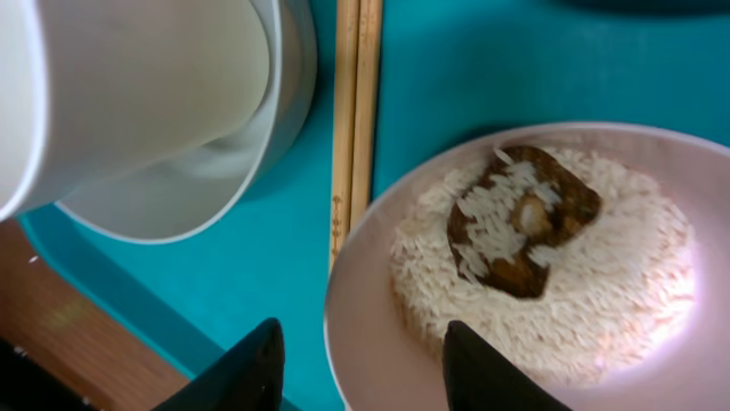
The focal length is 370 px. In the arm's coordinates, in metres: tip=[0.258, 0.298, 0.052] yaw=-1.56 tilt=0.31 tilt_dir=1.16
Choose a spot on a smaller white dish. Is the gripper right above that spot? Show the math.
Smaller white dish: pixel (371, 308)
Where the gripper would land: (388, 281)
Offset right in the picture ≈ -0.004 m
Offset up in the picture ≈ -0.007 m
Picture right, in the arm's axes = (cos(yaw), sin(yaw)) = (cos(-1.56), sin(-1.56)) = (0.011, -1.000)
Picture up, in the arm's axes = (-sin(yaw), cos(yaw)) = (1.000, 0.011)
Move = offset right × picture right + offset up × picture up = -0.004 × (0.011, -1.000) + (-0.007) × (1.000, 0.011) = (-0.007, 0.004) m
Target = tip + move = (0.258, 0.298) + (-0.007, 0.004) = (0.251, 0.302) m
Length of the move = √((-0.007)² + 0.004²) = 0.008 m
Lined up (within 0.02 m)? 0.008 < 0.02, so yes
